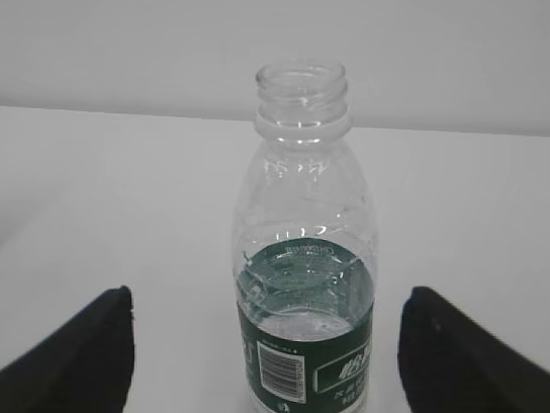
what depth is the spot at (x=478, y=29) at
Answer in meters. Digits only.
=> 0.444
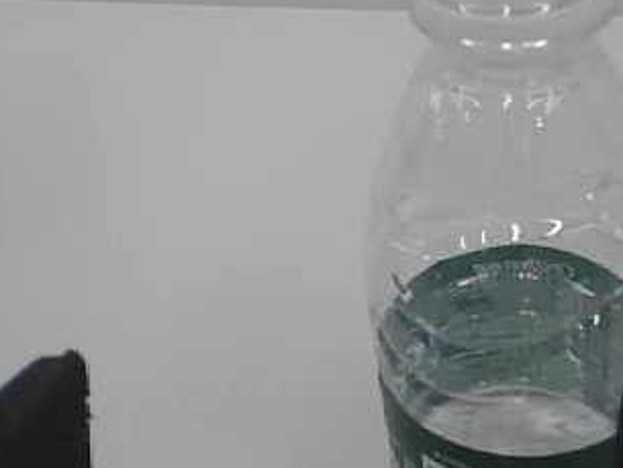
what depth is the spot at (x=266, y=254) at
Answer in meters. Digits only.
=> 0.366
